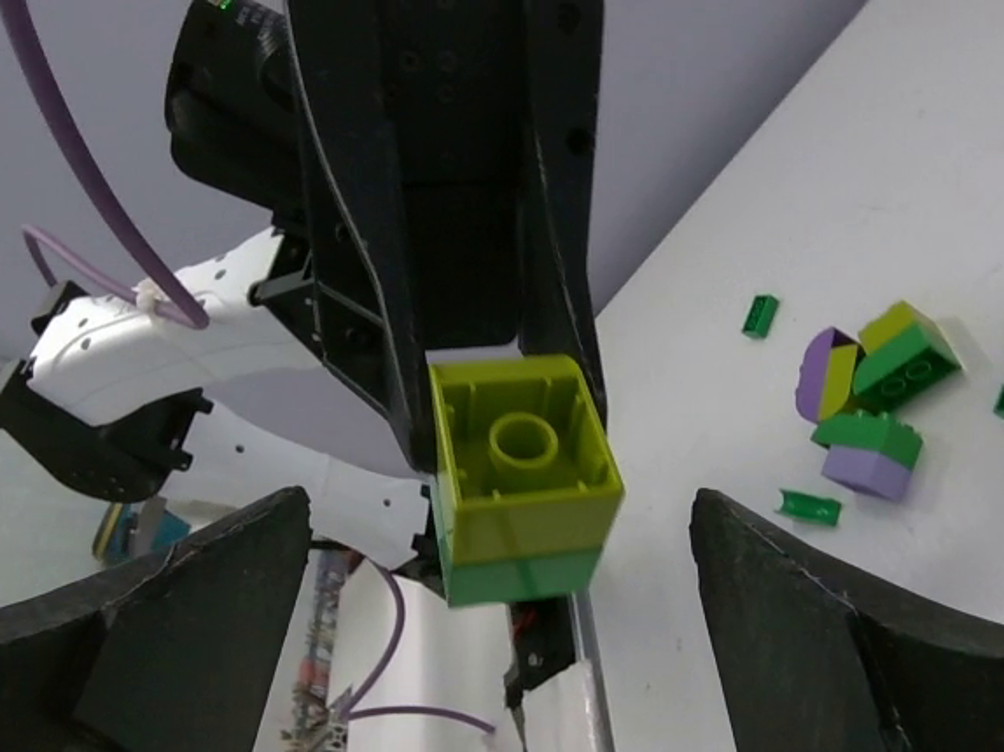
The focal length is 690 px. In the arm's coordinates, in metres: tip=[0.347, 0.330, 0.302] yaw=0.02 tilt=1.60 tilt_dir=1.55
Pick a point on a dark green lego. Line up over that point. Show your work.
Dark green lego: at (915, 359)
Spot straight below the gripper: (498, 501)
Offset right in the image ~ 0.015 m
Offset up in the image ~ 0.189 m
Image right, in the arm's axes = (cos(yaw), sin(yaw)) = (cos(0.02), sin(0.02)) = (1.000, 0.020)
Image up, in the arm's axes = (-sin(yaw), cos(yaw)) = (-0.020, 1.000)
Move = offset right * image right + offset up * image up = 0.015 * (1.000, 0.020) + 0.189 * (-0.020, 1.000) = (0.011, 0.189) m
New position = tip + move = (0.347, 0.330) + (0.011, 0.189) = (0.358, 0.519) m
Length of the move = sqrt(0.011**2 + 0.189**2) = 0.189 m
Lined up before moving (within 0.02 m)? 0.189 >= 0.02, so no
